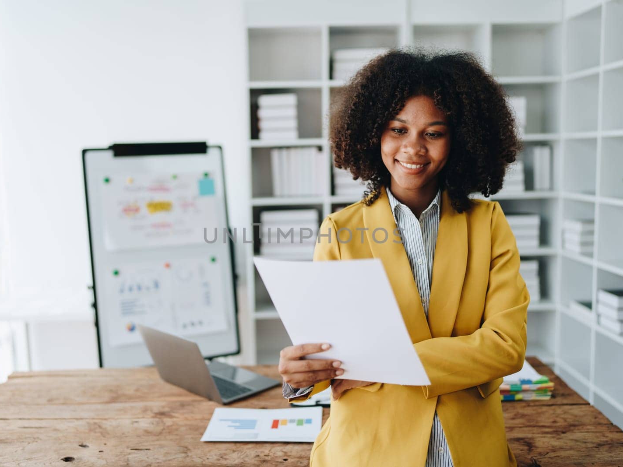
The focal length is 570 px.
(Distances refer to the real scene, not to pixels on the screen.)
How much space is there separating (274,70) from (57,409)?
2335mm

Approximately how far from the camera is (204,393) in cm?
172

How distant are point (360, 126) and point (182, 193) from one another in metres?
1.32

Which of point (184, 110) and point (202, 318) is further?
point (184, 110)

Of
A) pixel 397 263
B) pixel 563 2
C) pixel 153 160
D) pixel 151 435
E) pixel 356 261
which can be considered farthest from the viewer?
pixel 563 2

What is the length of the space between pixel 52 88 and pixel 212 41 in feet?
3.16

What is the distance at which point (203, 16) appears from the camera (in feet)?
10.9

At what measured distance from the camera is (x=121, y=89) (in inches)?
130

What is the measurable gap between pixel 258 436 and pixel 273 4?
2.35 meters

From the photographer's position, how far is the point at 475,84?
117cm

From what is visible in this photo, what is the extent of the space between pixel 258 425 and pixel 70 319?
179 centimetres

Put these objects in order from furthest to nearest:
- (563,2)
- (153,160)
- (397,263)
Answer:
(563,2), (153,160), (397,263)

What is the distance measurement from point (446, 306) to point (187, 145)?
5.28ft

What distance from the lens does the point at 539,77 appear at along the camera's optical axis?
3276mm

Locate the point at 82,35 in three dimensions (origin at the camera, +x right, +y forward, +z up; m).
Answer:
(-1.32, 3.27, 1.14)

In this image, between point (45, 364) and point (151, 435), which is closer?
point (151, 435)

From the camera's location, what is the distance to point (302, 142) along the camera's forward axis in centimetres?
313

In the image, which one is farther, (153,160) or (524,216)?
(524,216)

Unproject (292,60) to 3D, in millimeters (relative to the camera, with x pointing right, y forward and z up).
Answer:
(-112, 3383, 1025)

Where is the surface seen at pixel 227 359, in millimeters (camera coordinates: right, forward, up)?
(-501, 3378, -747)

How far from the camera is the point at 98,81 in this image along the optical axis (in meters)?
3.30

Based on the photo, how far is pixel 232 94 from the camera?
335 centimetres

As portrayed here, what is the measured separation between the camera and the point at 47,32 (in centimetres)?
325
